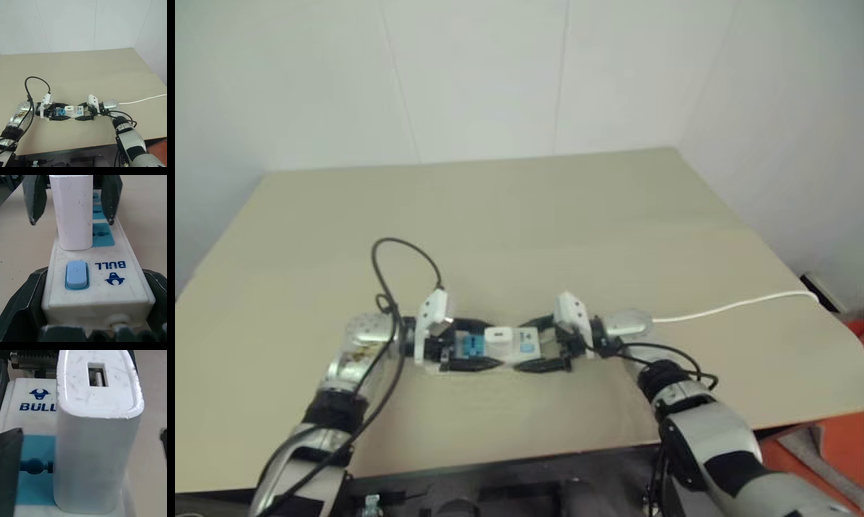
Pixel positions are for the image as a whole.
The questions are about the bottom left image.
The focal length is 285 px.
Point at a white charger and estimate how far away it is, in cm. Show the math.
Position in the image: (97, 434)
Opposite edges: (57, 426), (137, 429)
Apparent size = √((137 - 57)² + (429 - 426)²) = 80 px
Physical size ≈ 2.4 cm
Depth = focal length · physical size / apparent size = 285 · 2.4 / 80 = 8.6 cm
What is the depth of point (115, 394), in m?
0.09
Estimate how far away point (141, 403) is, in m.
0.08
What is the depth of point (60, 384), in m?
0.09
